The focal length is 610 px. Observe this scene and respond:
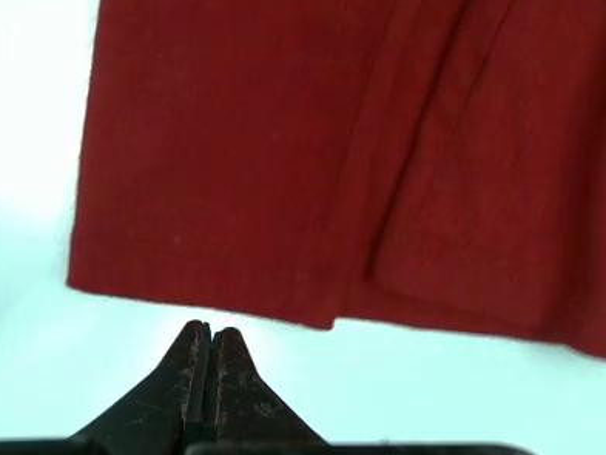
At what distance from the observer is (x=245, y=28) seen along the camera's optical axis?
22.1 centimetres

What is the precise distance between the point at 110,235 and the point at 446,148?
0.442 feet

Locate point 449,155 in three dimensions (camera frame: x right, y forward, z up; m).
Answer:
(0.056, 0.243, 0.028)

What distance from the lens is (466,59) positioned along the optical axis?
0.235 m

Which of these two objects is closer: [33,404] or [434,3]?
[434,3]

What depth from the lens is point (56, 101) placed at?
0.219m

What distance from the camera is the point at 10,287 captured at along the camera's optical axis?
0.768ft

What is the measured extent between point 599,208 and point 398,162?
0.277ft

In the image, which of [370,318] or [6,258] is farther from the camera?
[370,318]

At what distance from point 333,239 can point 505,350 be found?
0.098 metres

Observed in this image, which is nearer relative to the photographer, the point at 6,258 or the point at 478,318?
the point at 6,258

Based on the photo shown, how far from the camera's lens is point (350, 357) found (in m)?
0.265

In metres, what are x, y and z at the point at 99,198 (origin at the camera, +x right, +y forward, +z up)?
(-0.078, 0.226, 0.011)

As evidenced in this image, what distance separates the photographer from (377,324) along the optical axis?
26.3 centimetres

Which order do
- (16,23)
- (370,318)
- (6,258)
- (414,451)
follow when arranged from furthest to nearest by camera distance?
1. (370,318)
2. (6,258)
3. (16,23)
4. (414,451)

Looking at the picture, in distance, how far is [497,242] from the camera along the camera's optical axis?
256 mm

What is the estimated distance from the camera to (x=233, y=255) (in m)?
0.240

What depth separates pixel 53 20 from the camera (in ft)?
0.697

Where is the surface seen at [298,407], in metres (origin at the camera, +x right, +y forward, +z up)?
(-0.002, 0.269, -0.081)

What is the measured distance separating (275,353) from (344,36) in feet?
0.431

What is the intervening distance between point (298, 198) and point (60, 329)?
0.113 meters

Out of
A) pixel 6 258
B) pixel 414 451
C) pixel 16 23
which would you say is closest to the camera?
pixel 414 451

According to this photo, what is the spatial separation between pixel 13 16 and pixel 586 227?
0.775ft
